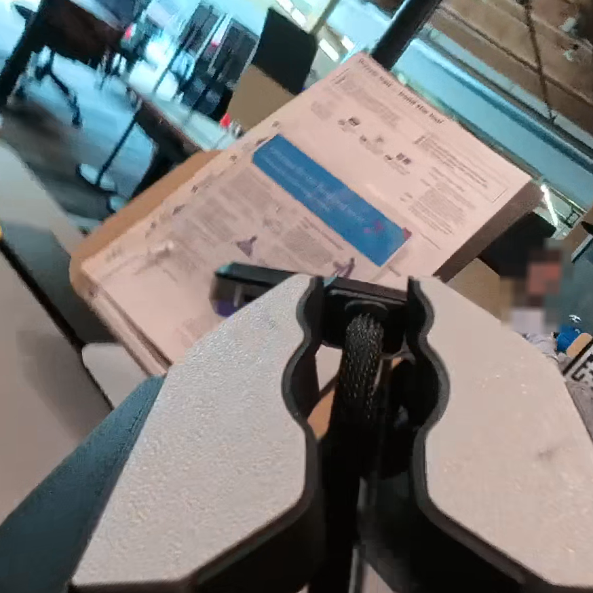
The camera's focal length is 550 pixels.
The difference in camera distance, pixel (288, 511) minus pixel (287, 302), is -4.5cm.
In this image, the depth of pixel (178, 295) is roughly 59.1cm.
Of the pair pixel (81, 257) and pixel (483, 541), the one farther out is pixel (81, 257).
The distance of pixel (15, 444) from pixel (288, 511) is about 51.9cm.
